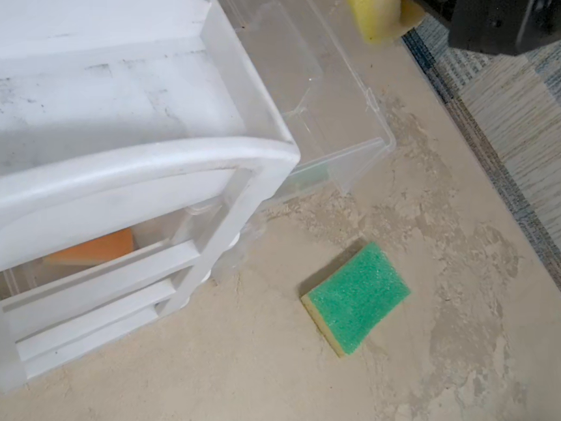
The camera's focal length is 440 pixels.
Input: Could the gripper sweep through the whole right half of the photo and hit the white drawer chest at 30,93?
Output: no
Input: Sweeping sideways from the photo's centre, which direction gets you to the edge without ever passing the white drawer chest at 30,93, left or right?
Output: right
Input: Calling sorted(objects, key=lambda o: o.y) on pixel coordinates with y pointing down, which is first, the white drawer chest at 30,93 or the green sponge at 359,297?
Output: the white drawer chest
